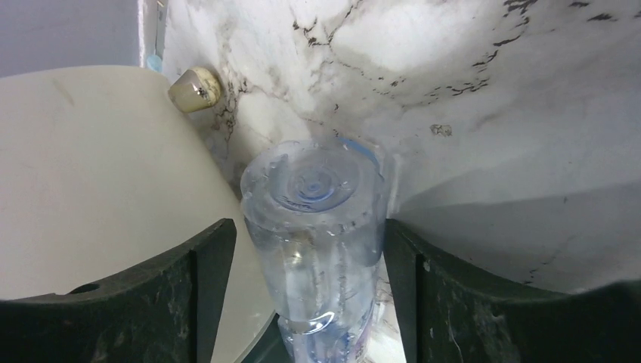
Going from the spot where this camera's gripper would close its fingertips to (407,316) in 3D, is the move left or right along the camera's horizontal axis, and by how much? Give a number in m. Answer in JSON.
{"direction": "right", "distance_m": 0.035}

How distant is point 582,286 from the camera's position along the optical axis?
9.4 cm

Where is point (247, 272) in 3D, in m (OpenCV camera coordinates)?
(-0.046, 0.054, 0.199)

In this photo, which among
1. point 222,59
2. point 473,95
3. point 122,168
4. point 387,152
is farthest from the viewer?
point 222,59

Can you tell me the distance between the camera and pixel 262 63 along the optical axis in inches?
6.32

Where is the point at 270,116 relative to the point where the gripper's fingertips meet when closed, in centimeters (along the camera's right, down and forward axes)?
(-2.3, -5.6, 3.4)

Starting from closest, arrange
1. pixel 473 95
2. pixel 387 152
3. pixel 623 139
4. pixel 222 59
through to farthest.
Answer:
1. pixel 623 139
2. pixel 473 95
3. pixel 387 152
4. pixel 222 59

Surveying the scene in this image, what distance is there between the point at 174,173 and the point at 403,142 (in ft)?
0.433

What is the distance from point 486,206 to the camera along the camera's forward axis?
0.345ft

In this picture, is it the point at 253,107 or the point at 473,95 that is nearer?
the point at 473,95

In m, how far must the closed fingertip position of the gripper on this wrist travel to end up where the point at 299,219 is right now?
0.035

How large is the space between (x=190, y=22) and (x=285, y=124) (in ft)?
0.302

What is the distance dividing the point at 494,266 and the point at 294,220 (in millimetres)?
73

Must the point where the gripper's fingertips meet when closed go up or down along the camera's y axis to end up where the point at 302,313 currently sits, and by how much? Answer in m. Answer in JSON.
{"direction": "down", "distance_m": 0.038}

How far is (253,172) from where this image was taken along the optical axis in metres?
0.133

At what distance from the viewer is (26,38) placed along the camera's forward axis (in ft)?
0.771

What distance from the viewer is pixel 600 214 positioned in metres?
0.080

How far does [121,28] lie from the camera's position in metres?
0.282

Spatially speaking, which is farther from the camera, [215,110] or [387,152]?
[215,110]

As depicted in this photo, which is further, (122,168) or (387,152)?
(122,168)

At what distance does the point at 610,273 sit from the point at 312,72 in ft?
0.386

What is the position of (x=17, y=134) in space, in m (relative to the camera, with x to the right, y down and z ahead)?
(-0.127, -0.020, 0.135)

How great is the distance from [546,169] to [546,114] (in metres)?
0.015

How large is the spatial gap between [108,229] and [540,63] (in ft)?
0.569

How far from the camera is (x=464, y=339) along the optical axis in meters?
0.066

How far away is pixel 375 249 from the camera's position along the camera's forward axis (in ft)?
0.446

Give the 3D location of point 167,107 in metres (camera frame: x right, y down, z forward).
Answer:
(-0.094, -0.047, 0.198)
